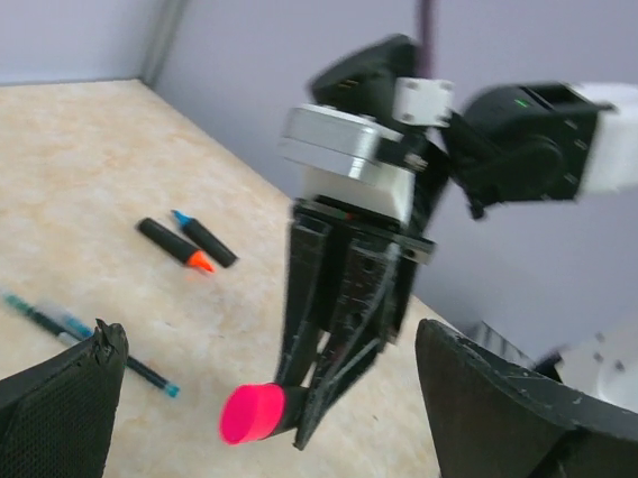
- What's the z-distance of the teal pen at (x=49, y=308) from the camera?
(A) 0.754 metres (B) 0.417 metres
- B
- Test: the pink cap width greater than 0.01 metres?
(A) No (B) Yes
- B
- I'd like to know the distance between the teal pen at (x=49, y=308) and the pink cap at (x=251, y=417).
(A) 0.061 metres (B) 0.132 metres (C) 0.617 metres (D) 0.286 metres
- D
